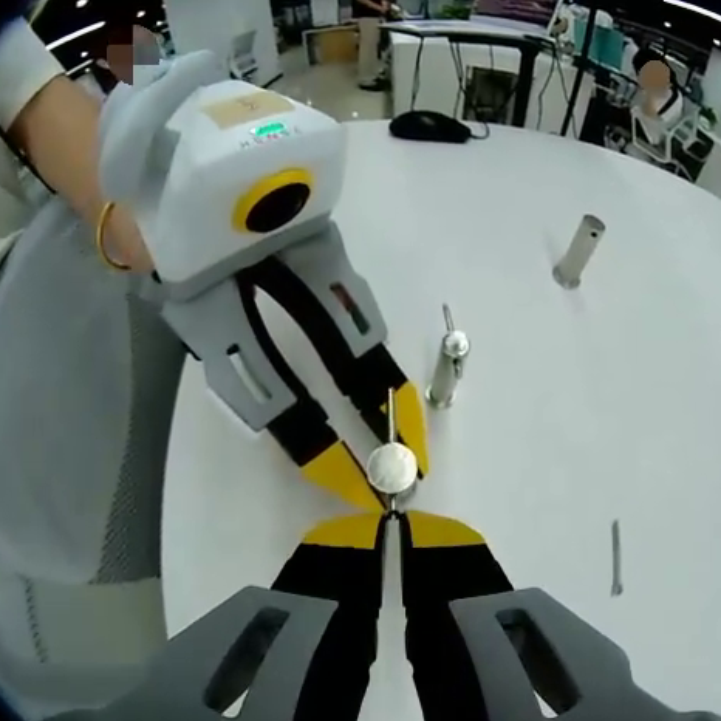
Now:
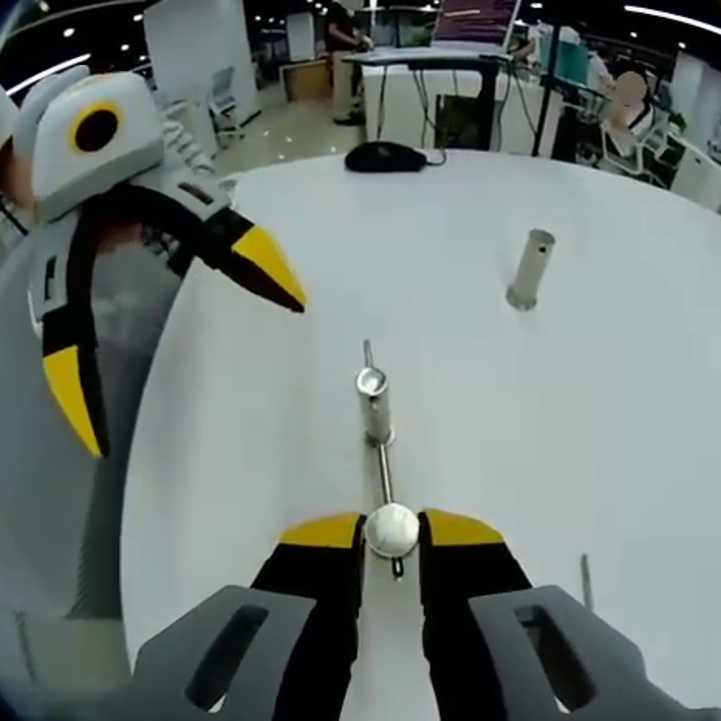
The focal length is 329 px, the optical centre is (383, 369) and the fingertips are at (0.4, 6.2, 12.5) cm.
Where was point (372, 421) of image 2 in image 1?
[441, 382]
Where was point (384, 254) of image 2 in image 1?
[437, 222]
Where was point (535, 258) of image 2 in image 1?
[586, 241]
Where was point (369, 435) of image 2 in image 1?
[431, 395]
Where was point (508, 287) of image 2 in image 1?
[554, 265]
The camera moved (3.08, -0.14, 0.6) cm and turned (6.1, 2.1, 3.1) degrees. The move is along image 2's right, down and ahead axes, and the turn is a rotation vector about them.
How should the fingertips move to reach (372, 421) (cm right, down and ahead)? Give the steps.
In image 1: (441, 382)
Lens distortion: small
Without the rotation = (441, 382) rotated by (-6.1, -2.1, -3.1) degrees = (431, 414)
Disparity in x = 431 - 372 = 59 px
Pixels from centre = 431 - 383 = 48 px
Depth = (focal length × move right - pixels from centre × move ahead) / disparity = (329 × 3.08 - 48 × 0.6) / 59 = (1013.32 - 28.8) / 59 = 984.52 / 59 = 16.7 cm
Right of the camera = (x - centre x) × depth / focal length = (372 - 383) × 16.7 / 329 = -0.6 cm
Down from the camera = (y - centre y) × depth / focal length = (421 - 369) × 16.7 / 329 = 2.6 cm
From the fingertips = (right, down, depth) - fingertips = (-0.6, 2.6, 16.7) - (0.4, 6.2, 12.5) = (-1.0, -3.6, 4.2) cm
Is that point where the fingertips would close? no
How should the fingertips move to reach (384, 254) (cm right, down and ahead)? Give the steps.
In image 1: (437, 222)
Lens distortion: too large to triangulate
Depth ≈ 28.2 cm
Right of the camera ≈ 0.1 cm
Down from the camera ≈ -10.3 cm
From the fingertips = (right, down, depth) - fingertips = (0.1, -10.3, 28.2) - (0.4, 6.2, 12.5) = (-0.3, -16.5, 15.7) cm
Is that point where the fingertips would close? no
